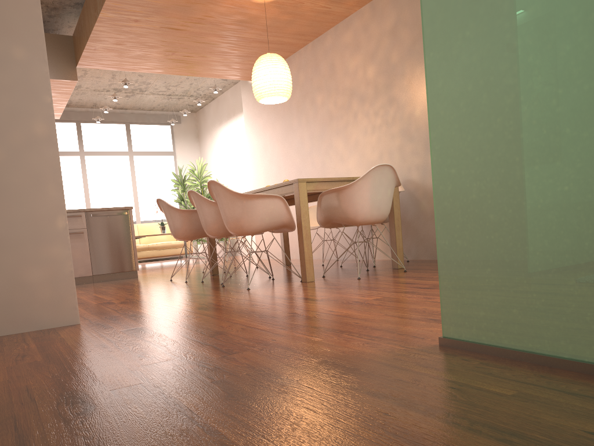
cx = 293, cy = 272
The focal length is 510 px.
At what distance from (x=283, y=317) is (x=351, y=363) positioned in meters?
0.97

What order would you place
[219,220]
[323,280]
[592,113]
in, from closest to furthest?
1. [592,113]
2. [323,280]
3. [219,220]

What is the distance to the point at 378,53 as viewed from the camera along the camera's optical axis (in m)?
5.51

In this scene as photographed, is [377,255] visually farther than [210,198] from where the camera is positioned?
No

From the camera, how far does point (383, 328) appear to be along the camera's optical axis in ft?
6.60

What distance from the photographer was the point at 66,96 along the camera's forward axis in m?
7.36

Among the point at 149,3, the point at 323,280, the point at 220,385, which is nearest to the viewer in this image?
the point at 220,385

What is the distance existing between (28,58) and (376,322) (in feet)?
7.46

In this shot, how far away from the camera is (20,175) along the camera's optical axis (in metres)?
2.70

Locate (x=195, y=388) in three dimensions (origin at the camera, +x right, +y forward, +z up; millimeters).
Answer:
(-270, 1419, -321)

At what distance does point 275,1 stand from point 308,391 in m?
5.08

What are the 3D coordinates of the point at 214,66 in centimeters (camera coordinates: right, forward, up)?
(-109, 716, 288)

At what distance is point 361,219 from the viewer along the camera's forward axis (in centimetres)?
402

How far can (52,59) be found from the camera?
21.5 ft

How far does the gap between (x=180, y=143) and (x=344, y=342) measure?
36.1 feet

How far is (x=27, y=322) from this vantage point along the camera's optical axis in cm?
274

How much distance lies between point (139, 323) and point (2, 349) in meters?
0.65

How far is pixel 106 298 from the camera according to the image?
13.8ft

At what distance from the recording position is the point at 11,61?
2.67m

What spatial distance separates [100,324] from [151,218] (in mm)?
9240

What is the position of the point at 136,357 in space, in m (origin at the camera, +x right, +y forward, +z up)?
(-0.58, 1.88, -0.31)

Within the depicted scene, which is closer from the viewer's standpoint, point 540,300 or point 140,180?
point 540,300

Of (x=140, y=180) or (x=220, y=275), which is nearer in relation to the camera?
(x=220, y=275)
